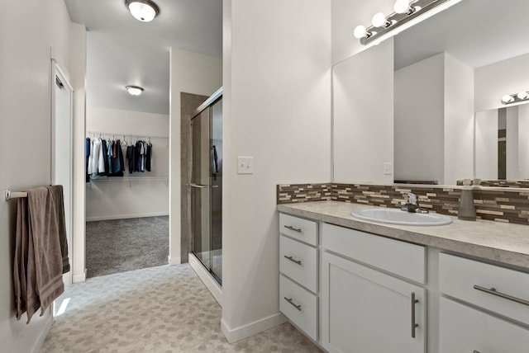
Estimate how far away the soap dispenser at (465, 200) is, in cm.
120.0
